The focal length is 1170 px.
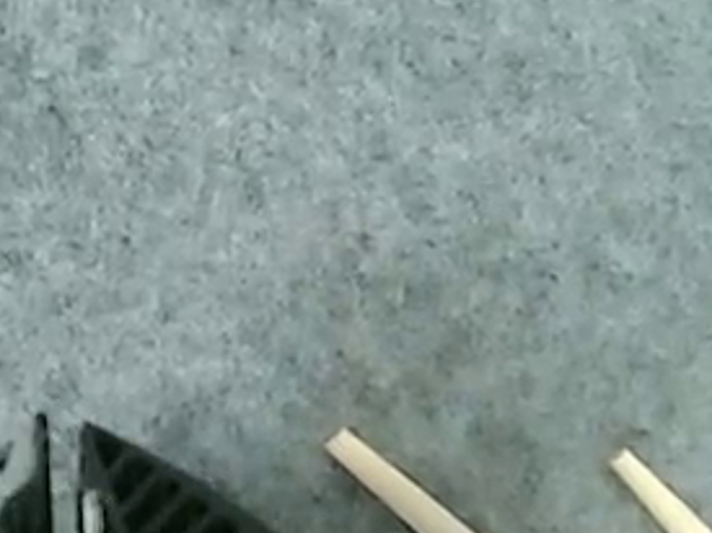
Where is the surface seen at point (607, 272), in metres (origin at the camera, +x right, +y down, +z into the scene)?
(0.040, 0.001, 0.200)

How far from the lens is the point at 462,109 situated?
19.8 centimetres

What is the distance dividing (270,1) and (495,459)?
8.0 centimetres

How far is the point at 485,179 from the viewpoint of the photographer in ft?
0.642

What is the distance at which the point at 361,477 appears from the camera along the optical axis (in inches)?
6.76

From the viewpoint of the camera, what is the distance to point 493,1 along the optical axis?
20.7cm

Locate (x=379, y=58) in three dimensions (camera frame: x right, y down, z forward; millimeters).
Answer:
(4, -34, 194)

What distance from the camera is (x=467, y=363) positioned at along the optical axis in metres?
0.185

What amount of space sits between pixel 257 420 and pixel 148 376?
1.7cm

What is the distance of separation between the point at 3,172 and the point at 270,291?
1.70 inches

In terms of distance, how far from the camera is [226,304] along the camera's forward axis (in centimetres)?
17.3

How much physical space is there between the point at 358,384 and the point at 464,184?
39 mm

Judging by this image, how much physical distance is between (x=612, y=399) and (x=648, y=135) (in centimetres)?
4.8

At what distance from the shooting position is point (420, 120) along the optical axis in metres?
0.194

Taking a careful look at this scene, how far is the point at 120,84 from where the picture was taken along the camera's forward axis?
175 millimetres

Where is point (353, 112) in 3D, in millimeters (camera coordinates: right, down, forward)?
(-1, -25, 190)

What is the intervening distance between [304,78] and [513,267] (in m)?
0.045

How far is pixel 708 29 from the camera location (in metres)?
0.222
